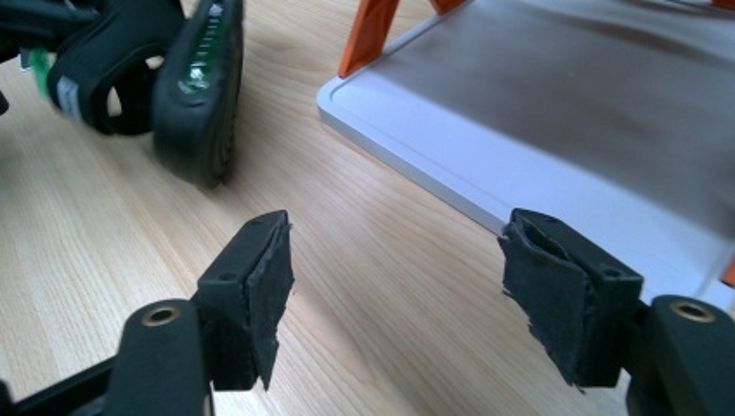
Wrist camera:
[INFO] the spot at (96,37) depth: 199 millimeters.
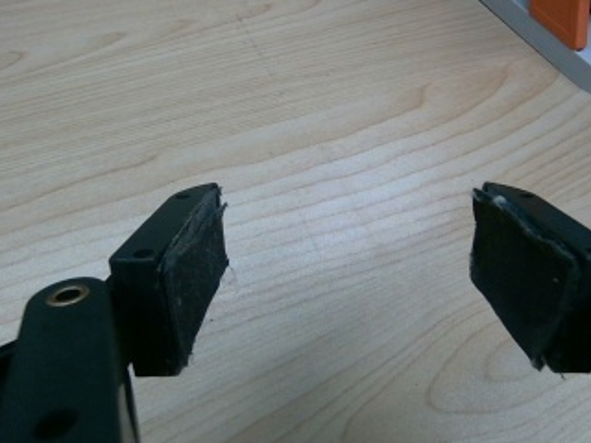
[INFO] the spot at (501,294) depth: 91 millimeters.
